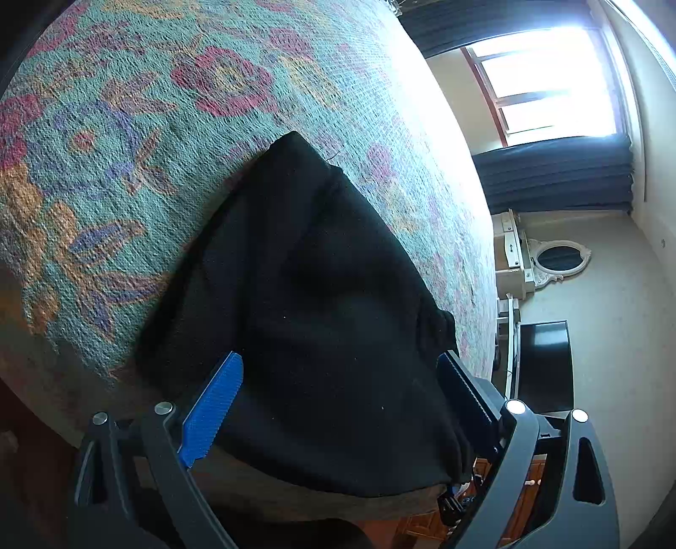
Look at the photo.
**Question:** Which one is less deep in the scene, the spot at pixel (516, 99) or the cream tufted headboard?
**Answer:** not in this picture

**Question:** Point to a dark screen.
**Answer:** (545, 368)

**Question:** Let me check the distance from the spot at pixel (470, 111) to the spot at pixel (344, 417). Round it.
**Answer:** 11 feet

